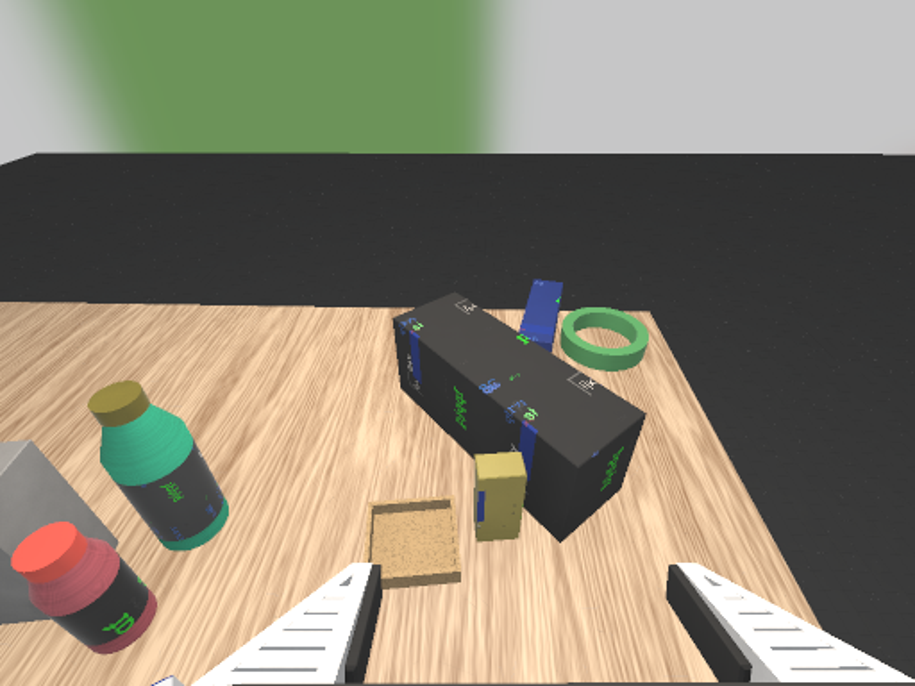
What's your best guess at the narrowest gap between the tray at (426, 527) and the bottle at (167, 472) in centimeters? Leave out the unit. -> 12.0
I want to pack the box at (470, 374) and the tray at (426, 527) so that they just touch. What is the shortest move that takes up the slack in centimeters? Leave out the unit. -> 4.5
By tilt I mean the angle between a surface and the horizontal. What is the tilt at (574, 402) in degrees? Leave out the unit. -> 0
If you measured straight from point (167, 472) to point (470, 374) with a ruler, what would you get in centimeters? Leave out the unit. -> 23.1
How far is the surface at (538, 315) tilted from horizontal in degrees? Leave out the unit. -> 0
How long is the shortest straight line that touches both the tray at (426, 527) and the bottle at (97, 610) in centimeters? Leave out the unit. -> 14.7
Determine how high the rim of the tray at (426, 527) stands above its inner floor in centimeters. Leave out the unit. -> 1.3
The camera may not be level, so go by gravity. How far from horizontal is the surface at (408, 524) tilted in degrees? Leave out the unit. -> 0
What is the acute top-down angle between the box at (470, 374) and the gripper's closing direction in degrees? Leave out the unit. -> 52
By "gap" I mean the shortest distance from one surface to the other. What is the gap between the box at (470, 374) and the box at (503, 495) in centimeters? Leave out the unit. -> 1.1
